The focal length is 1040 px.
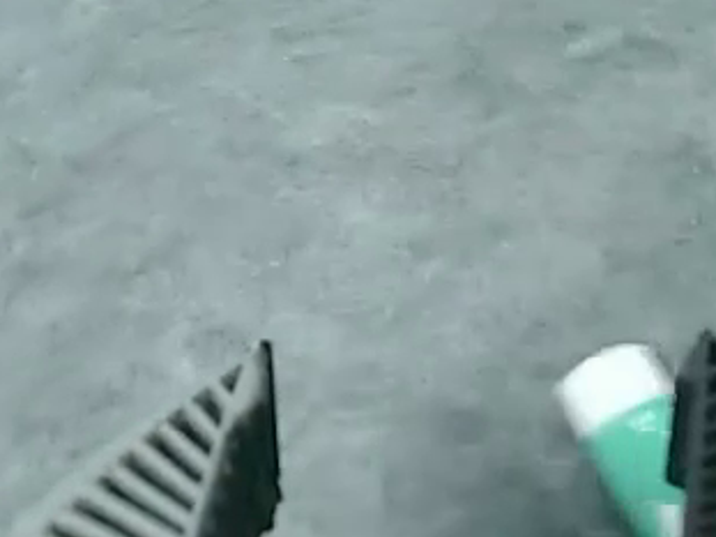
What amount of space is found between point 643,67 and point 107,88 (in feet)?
0.407

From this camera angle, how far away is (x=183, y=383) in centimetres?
21.0

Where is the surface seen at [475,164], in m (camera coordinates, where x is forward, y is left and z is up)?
(0.224, -0.026, 0.023)

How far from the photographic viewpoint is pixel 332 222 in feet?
0.730

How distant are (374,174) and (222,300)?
4.3cm

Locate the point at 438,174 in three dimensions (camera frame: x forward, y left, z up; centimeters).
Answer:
(22.4, -1.8, 2.1)

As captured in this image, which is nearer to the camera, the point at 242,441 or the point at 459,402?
the point at 242,441

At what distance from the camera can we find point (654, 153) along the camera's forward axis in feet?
0.719

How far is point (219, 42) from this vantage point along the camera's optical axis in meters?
0.247

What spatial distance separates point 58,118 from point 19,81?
0.052 feet

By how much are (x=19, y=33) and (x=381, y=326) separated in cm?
12.1

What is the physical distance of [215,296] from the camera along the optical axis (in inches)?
8.58

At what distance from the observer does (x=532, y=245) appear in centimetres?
21.4

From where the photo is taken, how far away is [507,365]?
0.670 ft

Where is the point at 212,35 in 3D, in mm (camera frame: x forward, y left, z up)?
(249, 35, 56)

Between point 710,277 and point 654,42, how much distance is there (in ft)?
0.193

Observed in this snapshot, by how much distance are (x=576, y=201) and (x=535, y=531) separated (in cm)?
6.8

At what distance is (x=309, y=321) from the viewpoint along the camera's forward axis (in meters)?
0.213

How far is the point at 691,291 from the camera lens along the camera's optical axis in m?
0.205

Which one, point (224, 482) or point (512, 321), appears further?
point (512, 321)

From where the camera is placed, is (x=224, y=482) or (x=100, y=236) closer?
(x=224, y=482)
